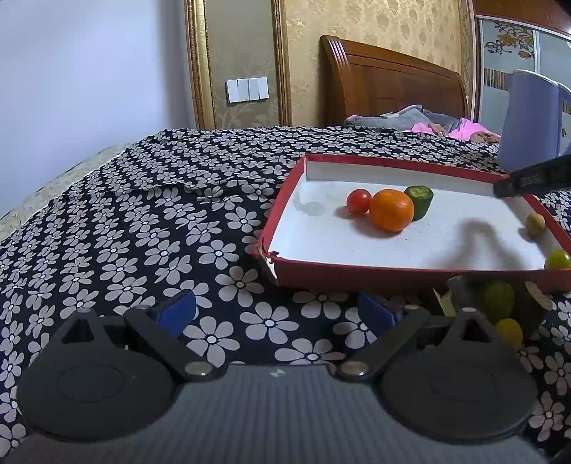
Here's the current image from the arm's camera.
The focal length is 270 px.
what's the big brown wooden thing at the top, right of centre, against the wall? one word headboard
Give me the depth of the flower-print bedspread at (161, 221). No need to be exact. It's roughly 28 centimeters from the lens.
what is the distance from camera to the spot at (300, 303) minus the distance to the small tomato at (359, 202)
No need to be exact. Estimated -7 centimeters.
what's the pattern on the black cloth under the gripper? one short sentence It has a print of white flowers all over it.
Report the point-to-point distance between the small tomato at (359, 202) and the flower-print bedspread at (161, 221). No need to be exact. Estimated: 22 centimeters.
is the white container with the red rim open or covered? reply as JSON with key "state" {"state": "open"}
